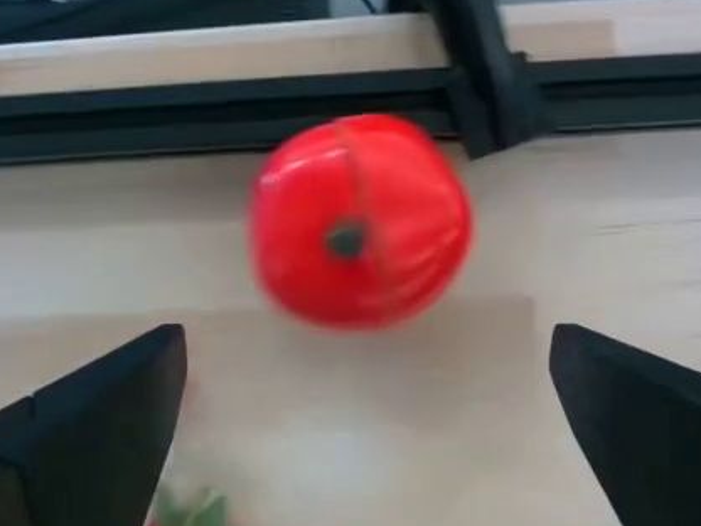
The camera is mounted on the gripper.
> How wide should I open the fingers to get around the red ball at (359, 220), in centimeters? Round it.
6 cm
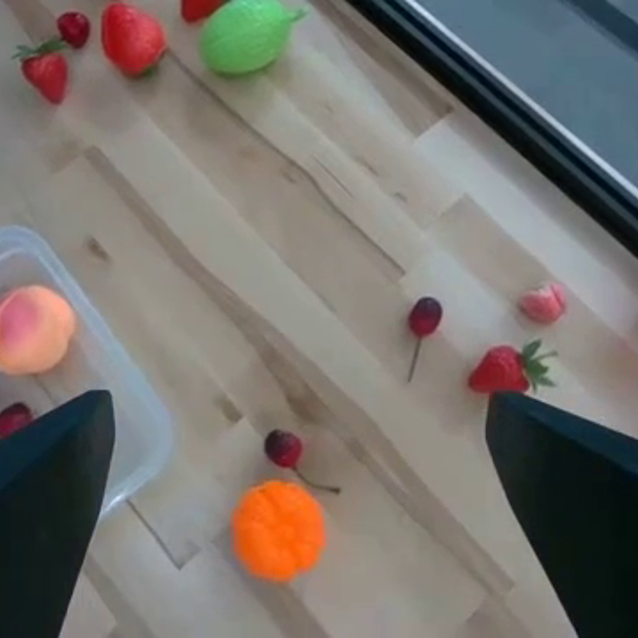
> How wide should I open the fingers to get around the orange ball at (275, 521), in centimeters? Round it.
5 cm
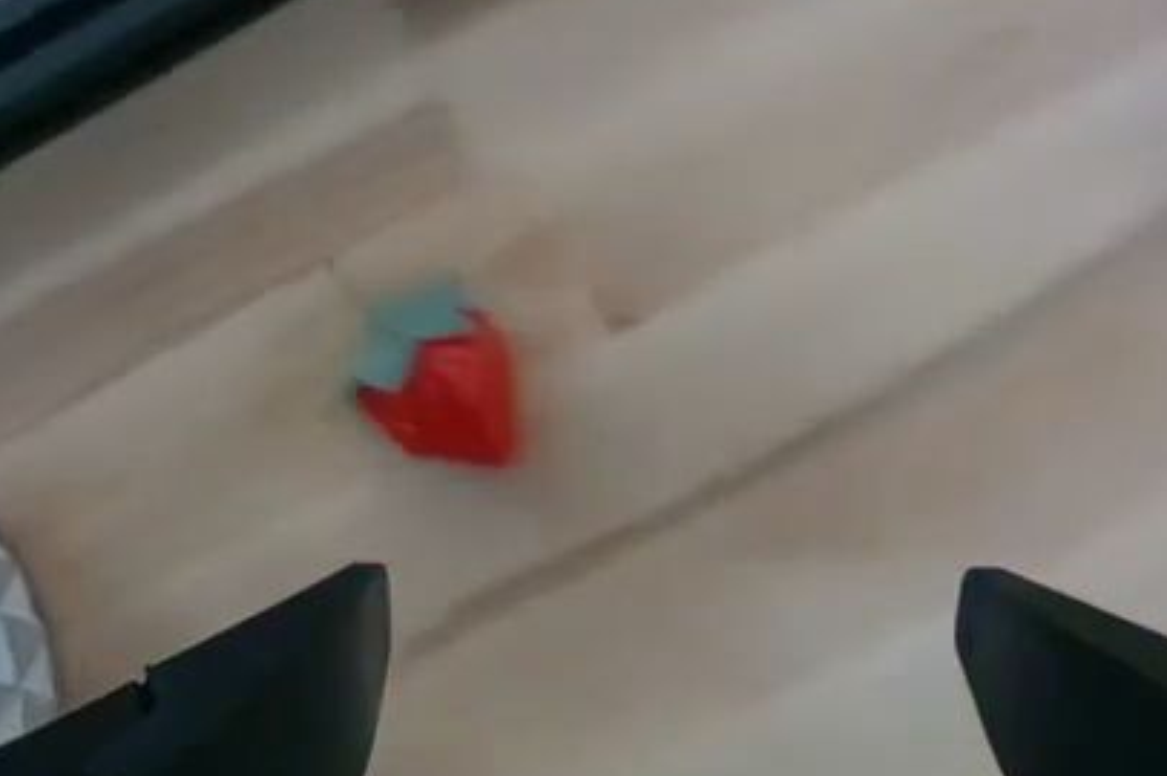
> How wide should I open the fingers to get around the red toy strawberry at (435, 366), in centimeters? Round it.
3 cm
